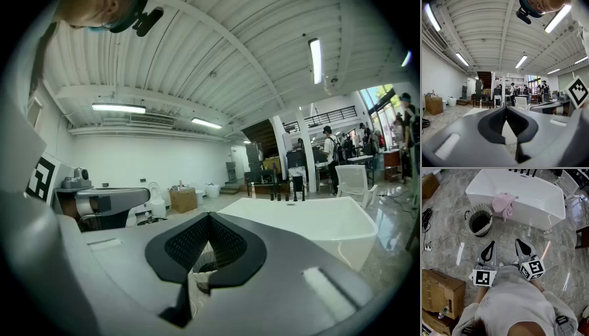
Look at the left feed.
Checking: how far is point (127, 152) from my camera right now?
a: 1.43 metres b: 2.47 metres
b

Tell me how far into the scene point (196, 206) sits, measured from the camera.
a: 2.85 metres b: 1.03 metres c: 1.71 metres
a

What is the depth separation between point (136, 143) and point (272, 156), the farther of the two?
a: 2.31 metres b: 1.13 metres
b

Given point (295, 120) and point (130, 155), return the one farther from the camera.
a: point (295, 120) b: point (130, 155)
a

